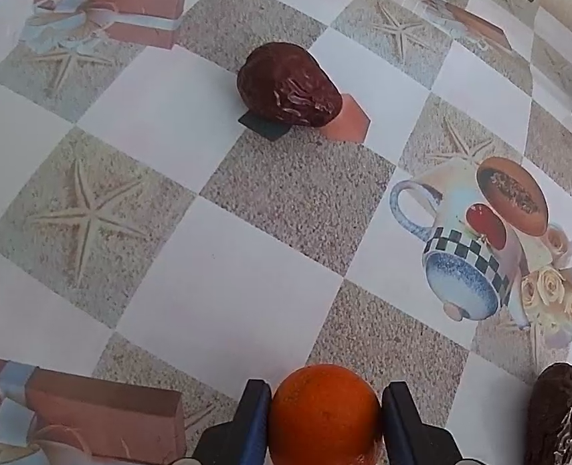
1. Pixel x=9, y=103 or pixel x=221, y=38: which one is nearer the camera?
pixel x=9, y=103
2. What's the distance to pixel x=415, y=273 from the camera position? (Unit: inches)
6.6
3. Looking at this photo, what's the depth of pixel x=366, y=370? (Unit: inches)
5.8
4. Pixel x=523, y=45 vs pixel x=279, y=230: is the first one nearer the camera? Reply YES or NO.
NO.
5. Depth of pixel x=553, y=270 from the viewer? (Unit: inches)
7.4
6. Find the real distance, not the image one, between pixel x=523, y=45 and pixel x=415, y=273. (Unit: inches)
9.7
